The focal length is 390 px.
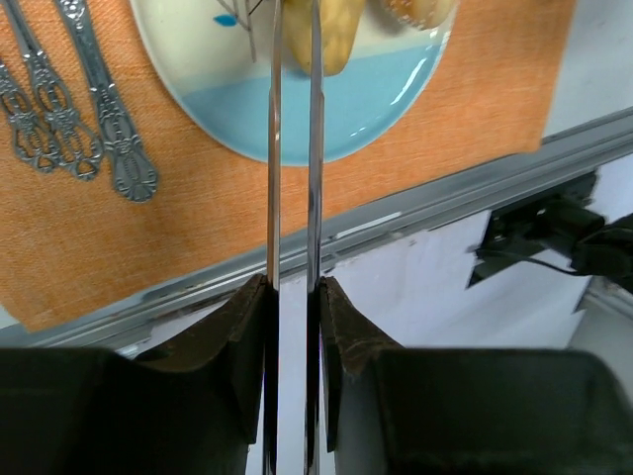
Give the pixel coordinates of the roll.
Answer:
(336,30)

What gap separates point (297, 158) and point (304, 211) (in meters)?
0.047

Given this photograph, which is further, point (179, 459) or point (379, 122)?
point (379, 122)

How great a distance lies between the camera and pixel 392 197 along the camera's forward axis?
35.9cm

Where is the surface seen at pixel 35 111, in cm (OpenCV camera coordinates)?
(-13.3, -6.3, 18.7)

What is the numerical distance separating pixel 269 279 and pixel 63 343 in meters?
0.218

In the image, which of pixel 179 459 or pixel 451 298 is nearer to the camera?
pixel 179 459

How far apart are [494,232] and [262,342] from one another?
0.412 meters

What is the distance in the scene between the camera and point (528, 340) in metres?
0.734

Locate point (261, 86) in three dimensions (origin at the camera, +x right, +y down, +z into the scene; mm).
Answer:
(-28, -92, 231)

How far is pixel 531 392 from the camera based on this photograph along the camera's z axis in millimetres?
32

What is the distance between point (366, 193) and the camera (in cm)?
31.7

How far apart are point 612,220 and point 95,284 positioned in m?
0.745

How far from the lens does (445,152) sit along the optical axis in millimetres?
341

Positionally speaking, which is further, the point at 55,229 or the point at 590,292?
the point at 590,292

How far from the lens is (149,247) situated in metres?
0.249

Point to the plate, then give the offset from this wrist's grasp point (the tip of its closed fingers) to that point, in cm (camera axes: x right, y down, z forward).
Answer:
[336,109], offset (2.4, -10.6, 11.4)

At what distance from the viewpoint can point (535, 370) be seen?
0.033 meters

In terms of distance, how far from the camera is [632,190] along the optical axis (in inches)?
23.85
